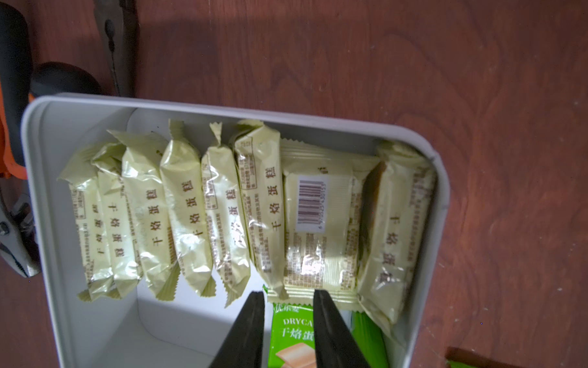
Find the distance between the spot at (93, 36) and the camera. A rough figure will do.

15 centimetres

Where along the depth axis is the spot at (246, 92), counting from the camera? A rough figure will do.

14 centimetres

The spot at (93, 36) to the spot at (471, 128), how far? A rough figure will do.

24 centimetres

The spot at (471, 128) — depth? A rough figure will do.

12 centimetres

Please tell me the depth of the spot at (142, 251) as seen from the camera. A rough figure will do.

12 centimetres

What's the depth to the spot at (342, 41)? A rough figure will do.

12 centimetres

Work out how far the spot at (158, 280) is from the camera's viewpoint. A rough figure will do.

12 centimetres

